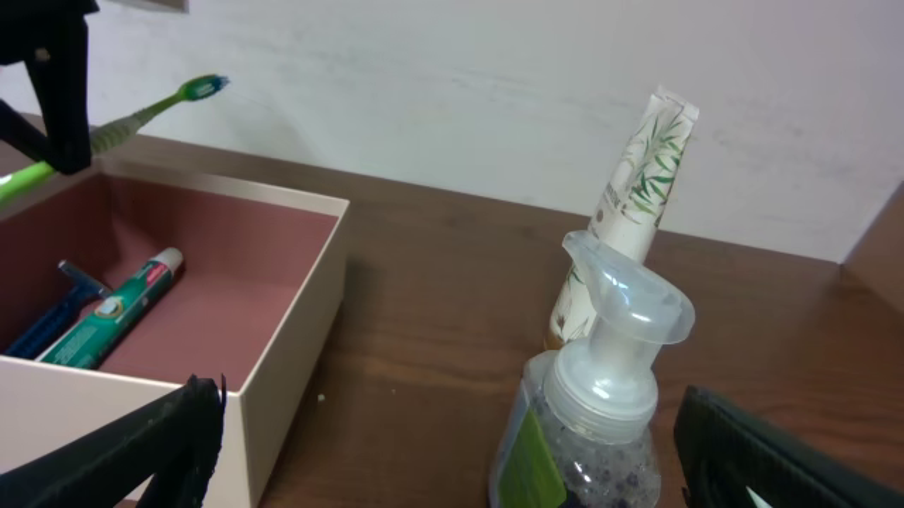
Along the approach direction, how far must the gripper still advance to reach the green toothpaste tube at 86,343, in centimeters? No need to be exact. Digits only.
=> 16
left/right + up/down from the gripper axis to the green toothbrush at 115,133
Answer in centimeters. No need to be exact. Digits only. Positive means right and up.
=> [-20, 2]
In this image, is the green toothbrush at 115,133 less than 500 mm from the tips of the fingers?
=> Yes
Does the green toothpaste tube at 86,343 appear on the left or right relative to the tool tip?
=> left
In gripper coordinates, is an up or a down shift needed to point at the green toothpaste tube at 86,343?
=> down
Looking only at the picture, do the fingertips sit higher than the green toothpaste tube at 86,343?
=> No
